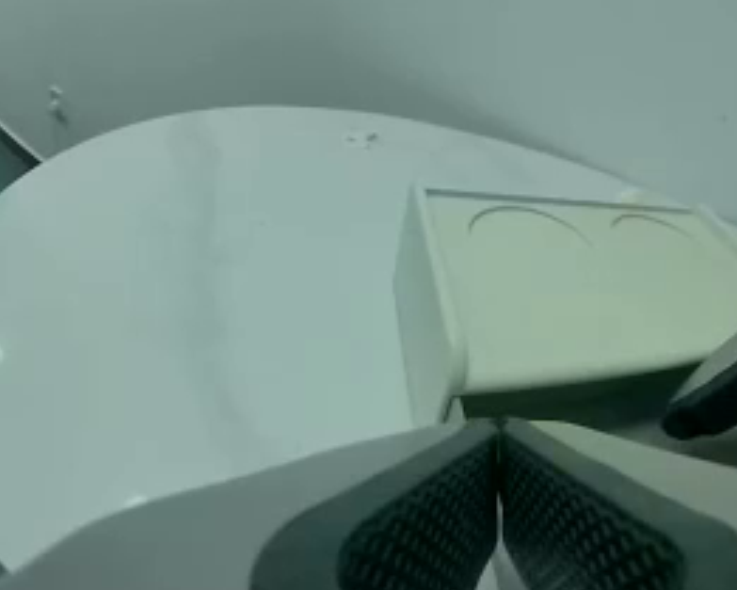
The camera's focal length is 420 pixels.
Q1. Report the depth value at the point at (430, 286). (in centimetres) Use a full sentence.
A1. The distance from the camera to the point at (430, 286) is 20.4 centimetres.

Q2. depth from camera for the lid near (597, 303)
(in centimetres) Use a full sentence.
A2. From where the picture was taken, the lid near (597, 303) is about 20.6 centimetres away.

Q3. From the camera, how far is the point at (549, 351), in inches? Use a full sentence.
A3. In this image, the depth of the point at (549, 351) is roughly 7.2 inches.

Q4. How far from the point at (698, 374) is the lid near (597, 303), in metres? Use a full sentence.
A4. In the real scene, the lid near (597, 303) and the point at (698, 374) are separated by 0.064 metres, point to point.

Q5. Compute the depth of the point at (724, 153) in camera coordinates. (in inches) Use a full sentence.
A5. The point at (724, 153) appears at a camera distance of 15.0 inches.

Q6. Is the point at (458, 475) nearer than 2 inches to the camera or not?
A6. No

